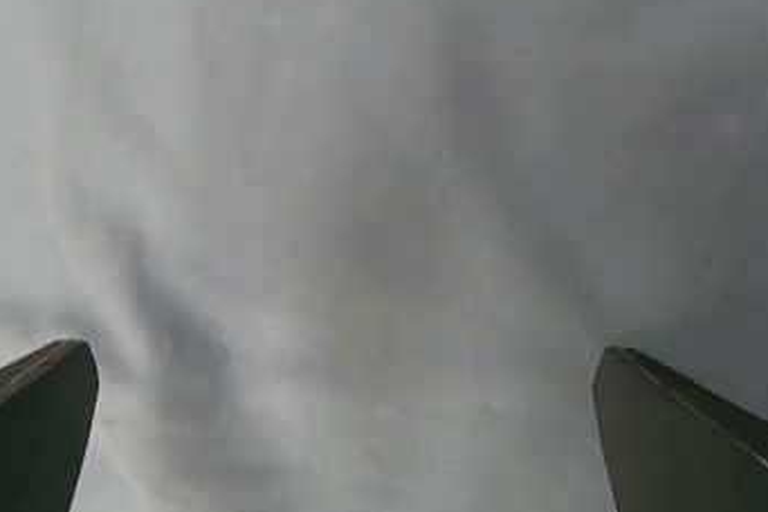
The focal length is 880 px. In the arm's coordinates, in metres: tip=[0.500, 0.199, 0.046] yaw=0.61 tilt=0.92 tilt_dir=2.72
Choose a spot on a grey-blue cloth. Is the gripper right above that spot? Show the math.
Grey-blue cloth: at (360, 72)
Where the gripper would land: (413, 338)
Offset right in the picture ~ -0.011 m
Offset up in the picture ~ 0.050 m
Picture right, in the arm's axes = (cos(yaw), sin(yaw)) = (cos(0.61), sin(0.61)) = (0.820, 0.573)
Picture up, in the arm's axes = (-sin(yaw), cos(yaw)) = (-0.573, 0.820)
Move = offset right * picture right + offset up * picture up = -0.011 * (0.820, 0.573) + 0.050 * (-0.573, 0.820) = (-0.038, 0.035) m
Goal = tip + move = (0.500, 0.199) + (-0.038, 0.035) = (0.462, 0.234) m
Length of the move = sqrt((-0.038)**2 + 0.035**2) = 0.052 m
Lined up (within 0.02 m)? 0.052 >= 0.02, so no
